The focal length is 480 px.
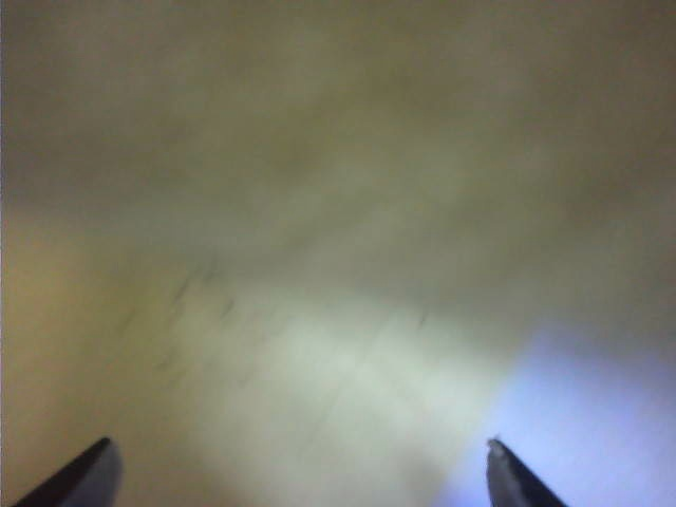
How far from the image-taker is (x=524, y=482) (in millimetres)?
83

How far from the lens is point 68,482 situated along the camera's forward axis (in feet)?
0.260
